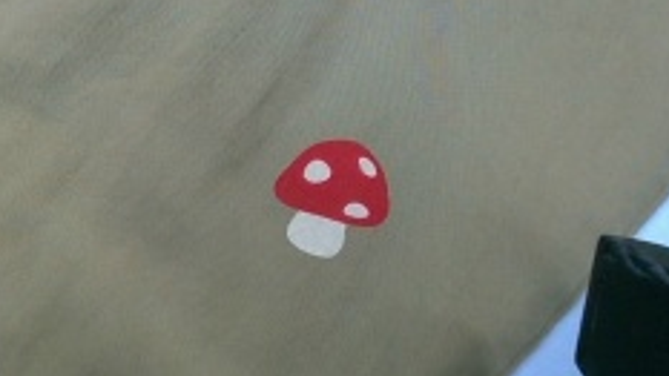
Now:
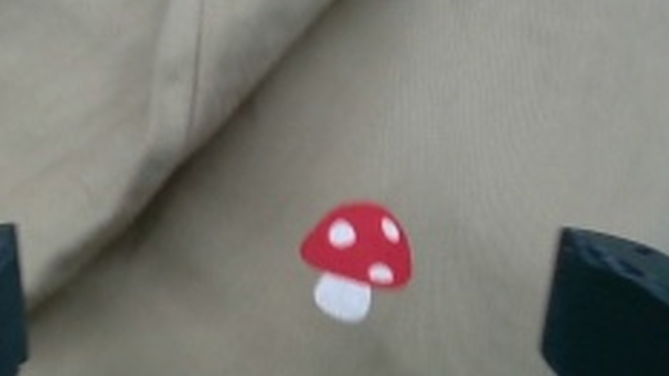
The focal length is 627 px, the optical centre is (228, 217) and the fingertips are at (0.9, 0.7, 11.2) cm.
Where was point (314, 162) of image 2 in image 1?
[290, 100]
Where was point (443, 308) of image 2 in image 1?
[421, 245]
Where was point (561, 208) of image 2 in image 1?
[546, 145]
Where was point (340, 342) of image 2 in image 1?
[312, 278]
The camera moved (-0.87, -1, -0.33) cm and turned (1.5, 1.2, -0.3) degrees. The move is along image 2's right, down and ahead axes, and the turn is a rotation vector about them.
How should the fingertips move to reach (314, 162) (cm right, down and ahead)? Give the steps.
In image 1: (290, 100)
Lens distortion: small
With the camera's turn undone = (290, 100) rotated by (-1.5, -1.2, 0.3) degrees = (277, 117)
Shift in y = 117 − 162 = -45 px
Pixels from centre = 117 − 217 = -100 px
Depth = (focal length × move down − pixels from centre × move ahead) ÷ shift = (627 × (-1) − (-100) × (-0.33)) ÷ (-45) = (-627 − 33) ÷ (-45) = -660 ÷ (-45) = 14.7 cm
Right of the camera = (x − centre x) × depth ÷ focal length = (314 − 228) × 14.7 ÷ 627 = 2.0 cm
Down from the camera = (y − centre y) × depth ÷ focal length = (162 − 217) × 14.7 ÷ 627 = -1.3 cm
Offset = (right, down, depth) − fingertips = (2.0, -1.3, 14.7) − (0.9, 0.7, 11.2) = (1.1, -2.0, 3.5) cm
If I closed now, would that point be between the fingertips? no
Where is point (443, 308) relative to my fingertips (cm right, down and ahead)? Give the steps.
In image 1: (421, 245)
Lens distortion: small
With the camera's turn undone = (421, 245) rotated by (-1.5, -1.2, 0.3) degrees = (407, 262)
Shift in y = 262 − 308 = -46 px
Pixels from centre = 262 − 217 = 45 px
Depth = (focal length × move down − pixels from centre × move ahead) ÷ shift = (627 × (-1) − 45 × (-0.33)) ÷ (-46) = (-627 − (-14.85)) ÷ (-46) = -612.15 ÷ (-46) = 13.3 cm
Right of the camera = (x − centre x) × depth ÷ focal length = (443 − 228) × 13.3 ÷ 627 = 4.6 cm
Down from the camera = (y − centre y) × depth ÷ focal length = (308 − 217) × 13.3 ÷ 627 = 1.9 cm
Offset = (right, down, depth) − fingertips = (4.6, 1.9, 13.3) − (0.9, 0.7, 11.2) = (3.7, 1.2, 2.1) cm
If I closed now, would that point be between the fingertips? no
